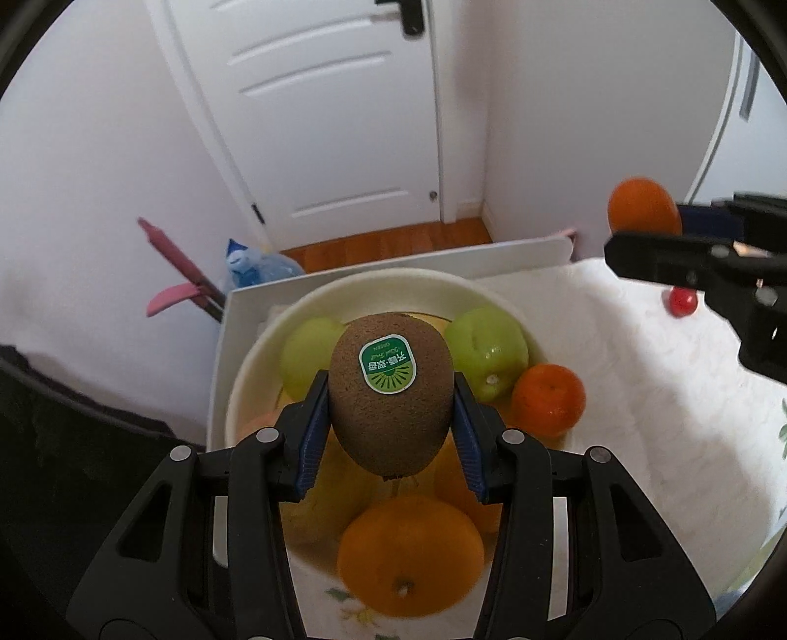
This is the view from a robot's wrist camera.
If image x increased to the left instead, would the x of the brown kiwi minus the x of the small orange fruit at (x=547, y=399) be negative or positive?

positive

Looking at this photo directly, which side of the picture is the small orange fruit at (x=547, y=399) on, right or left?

right

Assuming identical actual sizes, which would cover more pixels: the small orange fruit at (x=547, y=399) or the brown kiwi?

the brown kiwi

